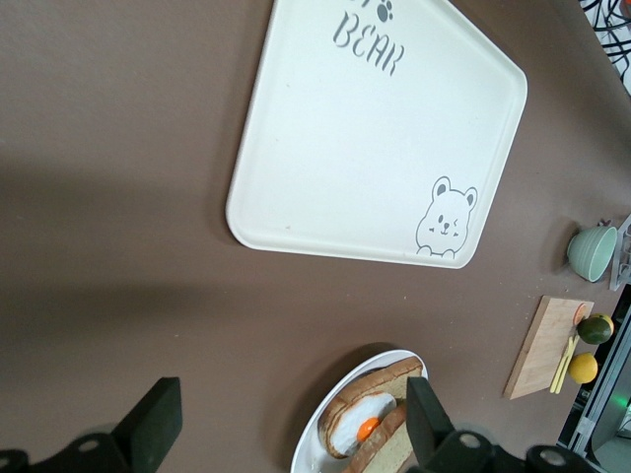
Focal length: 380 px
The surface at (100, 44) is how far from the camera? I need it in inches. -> 9 inches, roughly.
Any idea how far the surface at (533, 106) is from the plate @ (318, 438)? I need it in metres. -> Roughly 0.53 metres.
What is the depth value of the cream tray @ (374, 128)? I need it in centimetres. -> About 37 centimetres.
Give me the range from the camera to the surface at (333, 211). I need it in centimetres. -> About 37 centimetres from the camera.
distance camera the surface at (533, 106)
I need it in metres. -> Maybe 0.54 metres.
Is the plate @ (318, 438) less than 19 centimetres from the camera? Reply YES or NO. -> NO.
